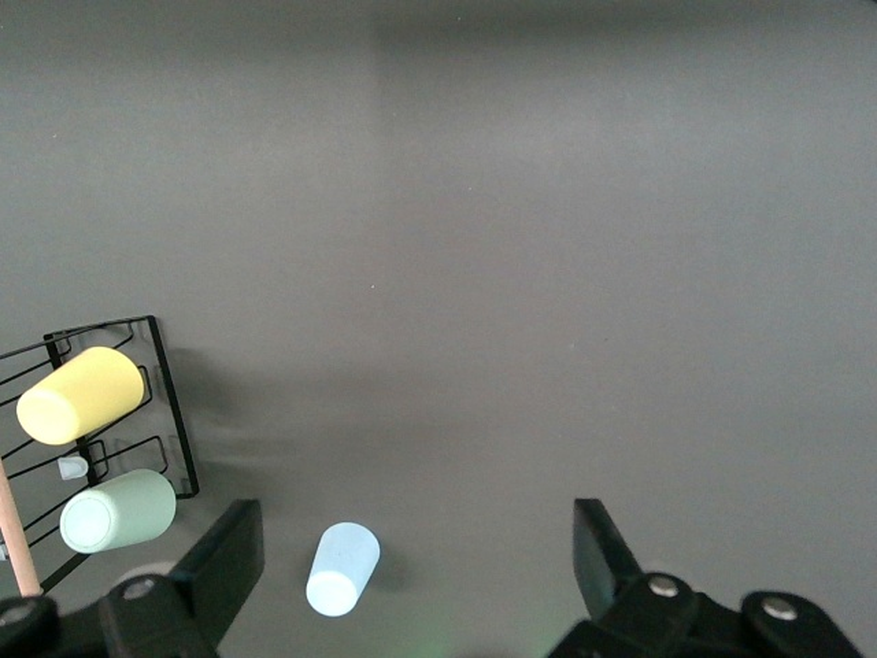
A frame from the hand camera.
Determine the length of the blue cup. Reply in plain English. I make the blue cup about 10.4 centimeters.
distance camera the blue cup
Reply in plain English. Depth: 57.6 centimeters.
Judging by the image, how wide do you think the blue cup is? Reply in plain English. Probably around 6.8 centimeters.
